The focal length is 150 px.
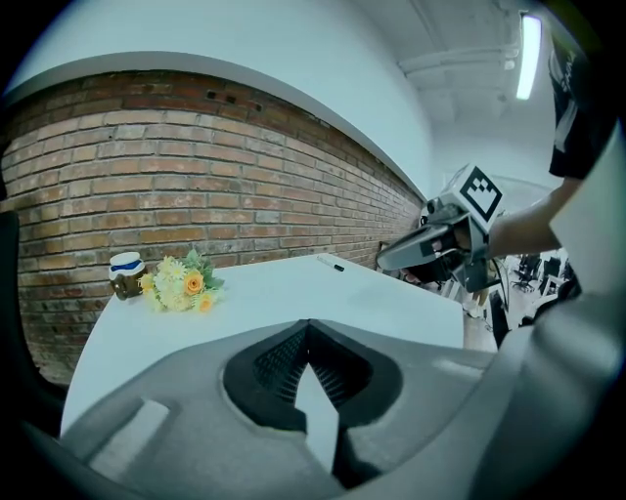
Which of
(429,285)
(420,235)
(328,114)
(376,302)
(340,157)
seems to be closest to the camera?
(420,235)

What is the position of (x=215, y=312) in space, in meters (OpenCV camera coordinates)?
(-0.183, 0.128, 0.247)

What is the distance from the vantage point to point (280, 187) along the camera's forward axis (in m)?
0.626

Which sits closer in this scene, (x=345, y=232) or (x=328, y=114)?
(x=328, y=114)

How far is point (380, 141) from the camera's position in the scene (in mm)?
824

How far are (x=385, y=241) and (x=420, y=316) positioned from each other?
4.221 ft

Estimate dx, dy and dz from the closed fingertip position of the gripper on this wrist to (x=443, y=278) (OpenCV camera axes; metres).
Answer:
(0.201, -0.004, 0.070)

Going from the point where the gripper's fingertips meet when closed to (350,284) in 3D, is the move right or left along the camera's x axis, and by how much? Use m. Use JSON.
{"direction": "right", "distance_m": 0.118}

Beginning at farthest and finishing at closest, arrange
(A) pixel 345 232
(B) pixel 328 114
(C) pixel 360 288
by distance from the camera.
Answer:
(A) pixel 345 232
(B) pixel 328 114
(C) pixel 360 288

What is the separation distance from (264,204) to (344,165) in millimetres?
587

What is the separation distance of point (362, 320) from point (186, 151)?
0.720 metres

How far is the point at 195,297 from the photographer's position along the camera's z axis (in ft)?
0.733

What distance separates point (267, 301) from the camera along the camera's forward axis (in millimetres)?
312

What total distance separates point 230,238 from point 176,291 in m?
0.365

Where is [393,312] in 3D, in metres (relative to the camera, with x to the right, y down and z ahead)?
(0.197, 0.154, 0.300)

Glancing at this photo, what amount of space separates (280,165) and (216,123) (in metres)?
0.310

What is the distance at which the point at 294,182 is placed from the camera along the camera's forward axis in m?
0.665

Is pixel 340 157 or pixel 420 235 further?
pixel 340 157

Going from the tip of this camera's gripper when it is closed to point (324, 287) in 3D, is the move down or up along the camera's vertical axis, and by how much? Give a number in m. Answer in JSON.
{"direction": "down", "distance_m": 0.060}

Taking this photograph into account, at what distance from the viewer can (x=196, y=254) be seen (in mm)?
285

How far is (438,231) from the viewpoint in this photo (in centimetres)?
14.8

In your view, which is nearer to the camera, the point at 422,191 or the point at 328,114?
the point at 328,114

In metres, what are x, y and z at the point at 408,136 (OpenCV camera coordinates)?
(1.024, -1.150, 1.137)

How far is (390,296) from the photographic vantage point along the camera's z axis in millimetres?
375

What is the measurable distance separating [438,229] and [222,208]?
2.007 ft

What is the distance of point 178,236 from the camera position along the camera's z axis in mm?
419

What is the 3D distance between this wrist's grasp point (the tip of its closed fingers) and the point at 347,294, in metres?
0.289
